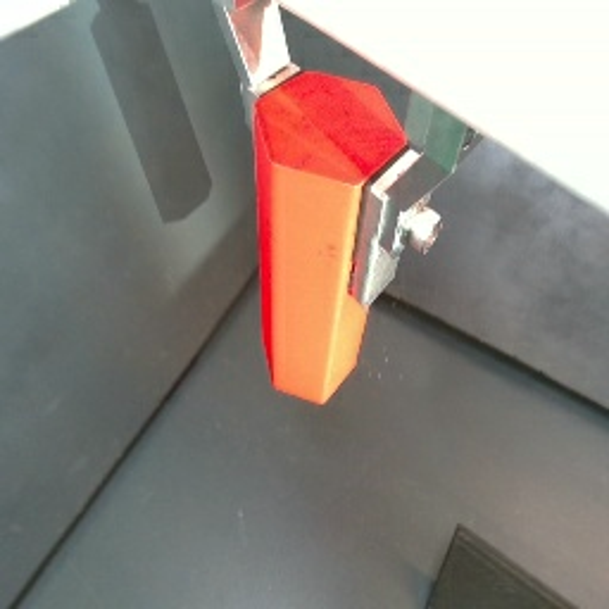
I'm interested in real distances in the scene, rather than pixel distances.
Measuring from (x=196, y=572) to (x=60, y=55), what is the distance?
278 millimetres

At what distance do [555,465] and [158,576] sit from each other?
264 mm

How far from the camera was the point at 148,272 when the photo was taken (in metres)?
0.282

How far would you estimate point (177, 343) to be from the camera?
11.41 inches

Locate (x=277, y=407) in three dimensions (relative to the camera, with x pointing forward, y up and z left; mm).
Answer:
(280, -57, 15)

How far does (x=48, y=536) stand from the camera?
0.760ft

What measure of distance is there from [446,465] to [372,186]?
7.78 inches

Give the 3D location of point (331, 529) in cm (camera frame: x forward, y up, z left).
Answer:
(23.6, -10.6, -2.2)

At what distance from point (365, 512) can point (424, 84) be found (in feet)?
0.694

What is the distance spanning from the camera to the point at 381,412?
0.273 meters

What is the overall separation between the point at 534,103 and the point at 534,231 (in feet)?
0.784

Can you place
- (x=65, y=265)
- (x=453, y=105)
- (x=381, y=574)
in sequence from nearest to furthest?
(x=453, y=105)
(x=381, y=574)
(x=65, y=265)

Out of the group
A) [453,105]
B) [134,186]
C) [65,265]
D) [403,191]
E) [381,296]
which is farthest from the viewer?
[381,296]

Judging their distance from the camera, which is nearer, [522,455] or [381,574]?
[381,574]

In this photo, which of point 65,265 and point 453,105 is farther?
point 65,265

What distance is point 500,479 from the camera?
0.244 metres

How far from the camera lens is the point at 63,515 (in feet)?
0.777

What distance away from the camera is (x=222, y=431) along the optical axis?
0.898ft

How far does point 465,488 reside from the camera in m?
0.243

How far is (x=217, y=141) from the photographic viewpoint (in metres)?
0.327

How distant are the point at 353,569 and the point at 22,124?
0.985ft

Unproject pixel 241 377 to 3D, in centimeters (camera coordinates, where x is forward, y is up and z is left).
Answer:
(29.5, -4.1, 4.4)

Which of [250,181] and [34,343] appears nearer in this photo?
[34,343]
